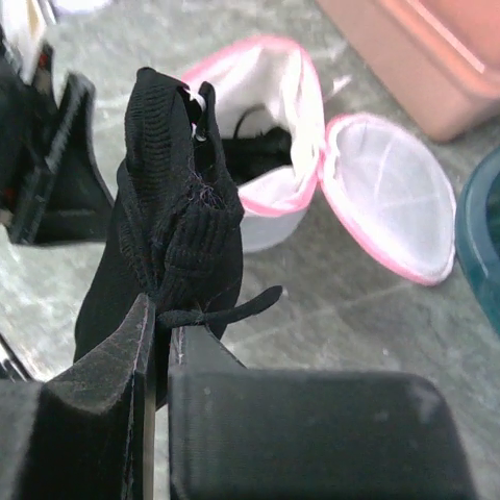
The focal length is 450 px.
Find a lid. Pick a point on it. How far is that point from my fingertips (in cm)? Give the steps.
Where the fingertips would meet: pixel (172, 304), depth ~ 14.9 cm
Lid: pixel (388, 190), depth ~ 39.2 cm
Forward = object depth - fingertip depth = 39.2 - 14.9 = 24.3 cm
Right of the fingertips ~ 17.9 cm
Down from the fingertips ~ -6.9 cm
Distance = sqrt(forward**2 + right**2 + down**2) = sqrt(24.3**2 + 17.9**2 + (-6.9)**2) = 31.0 cm
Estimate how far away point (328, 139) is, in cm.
38.0
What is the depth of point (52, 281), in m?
0.430
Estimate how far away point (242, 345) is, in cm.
39.9
